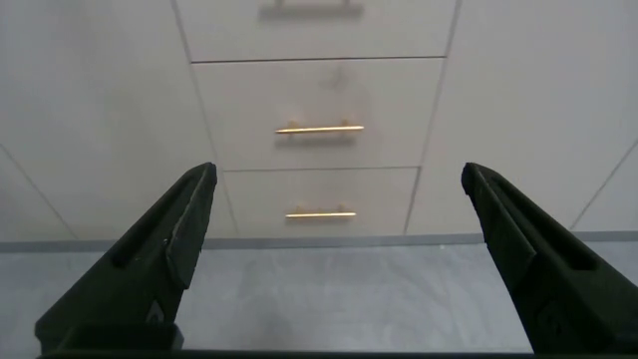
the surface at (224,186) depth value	660 mm.
